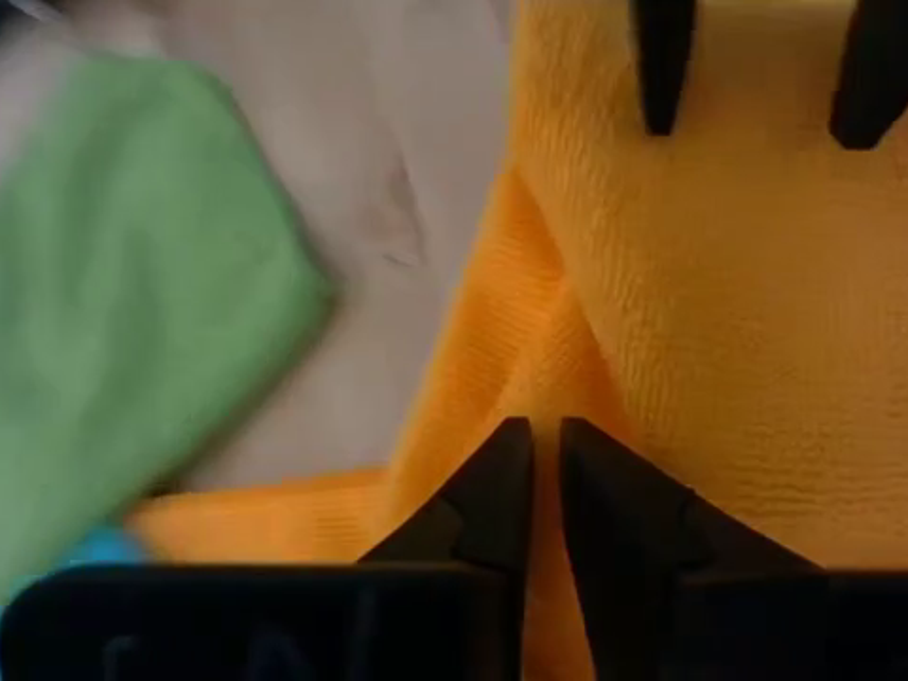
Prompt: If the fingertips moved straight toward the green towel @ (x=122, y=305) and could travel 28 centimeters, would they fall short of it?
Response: Nope

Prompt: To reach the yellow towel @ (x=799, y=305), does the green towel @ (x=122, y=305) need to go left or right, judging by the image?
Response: Right

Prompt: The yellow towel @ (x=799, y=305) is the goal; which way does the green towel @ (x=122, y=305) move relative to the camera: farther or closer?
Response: Closer

